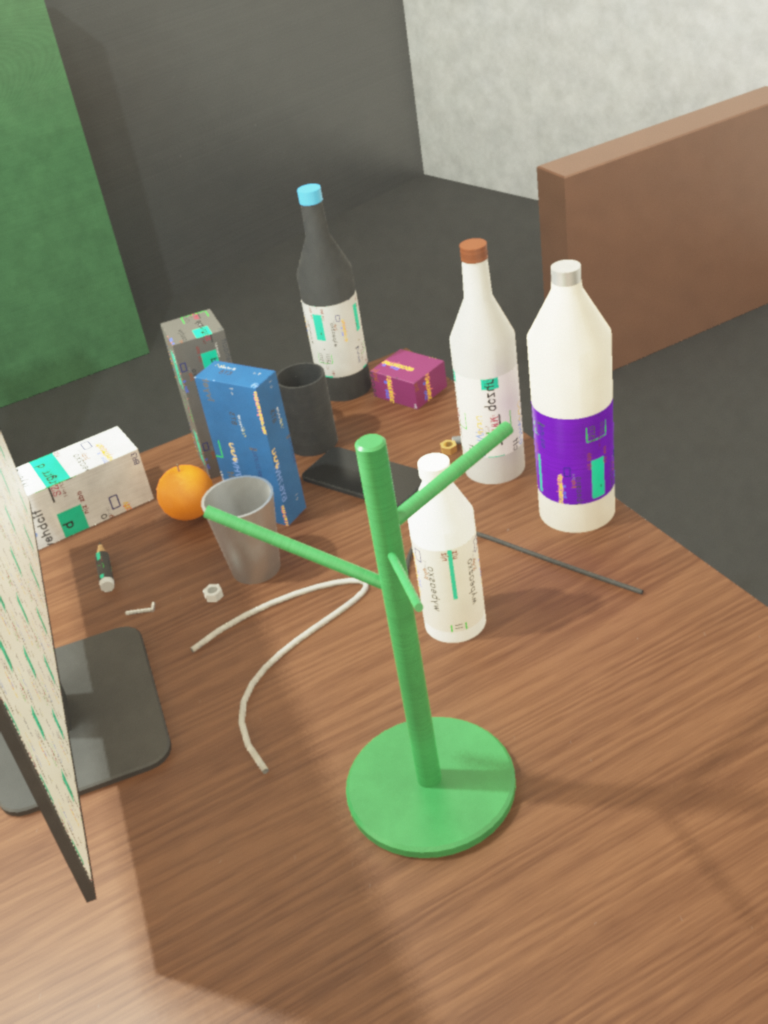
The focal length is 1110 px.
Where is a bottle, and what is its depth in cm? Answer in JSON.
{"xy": [447, 560], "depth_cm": 110.0}
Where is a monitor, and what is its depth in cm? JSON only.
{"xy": [92, 692], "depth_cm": 116.8}
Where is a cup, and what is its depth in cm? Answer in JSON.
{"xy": [238, 546], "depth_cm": 124.9}
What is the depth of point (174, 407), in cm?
341.9
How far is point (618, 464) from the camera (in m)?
2.86
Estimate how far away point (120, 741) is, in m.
1.11
